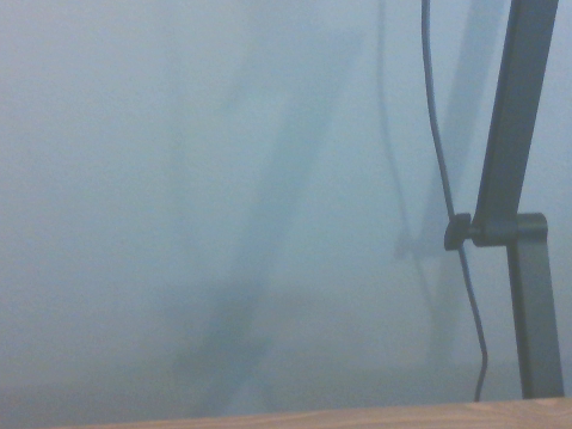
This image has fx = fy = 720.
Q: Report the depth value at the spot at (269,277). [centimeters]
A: 78.3 centimeters
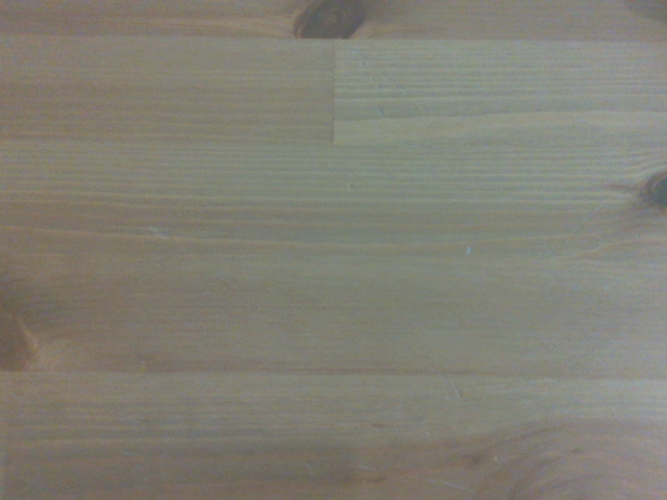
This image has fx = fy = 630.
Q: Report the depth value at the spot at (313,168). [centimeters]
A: 25.8 centimeters
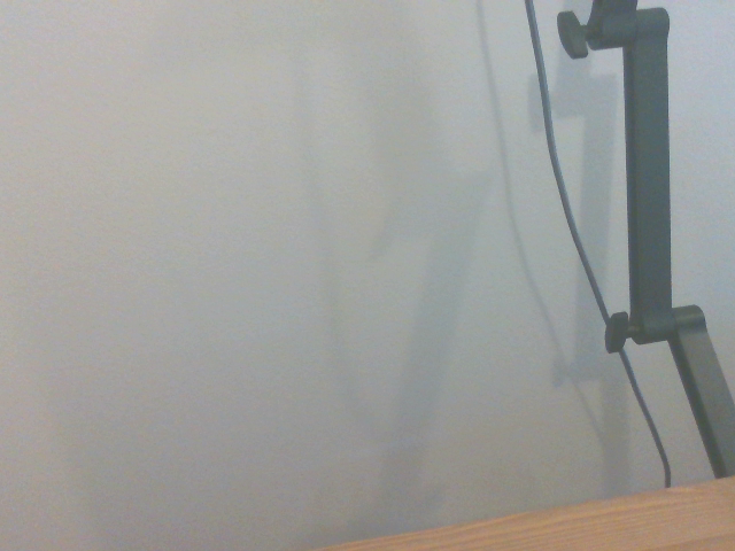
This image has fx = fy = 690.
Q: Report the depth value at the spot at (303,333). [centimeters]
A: 69.5 centimeters
